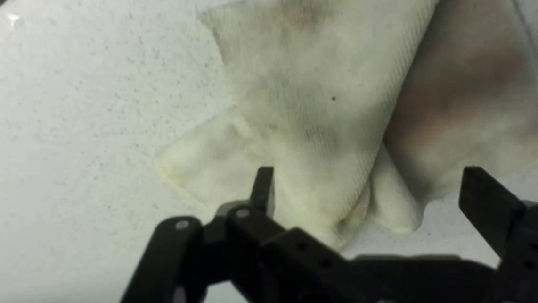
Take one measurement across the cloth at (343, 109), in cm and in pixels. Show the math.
True size ≈ 26.6 cm
Opposite edges: (157, 168), (529, 52)
Apparent size = sqrt((529 - 157)^2 + (168 - 52)^2) = 390 px
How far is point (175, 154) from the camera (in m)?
0.269
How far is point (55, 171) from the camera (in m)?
0.306
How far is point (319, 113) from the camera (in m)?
0.205
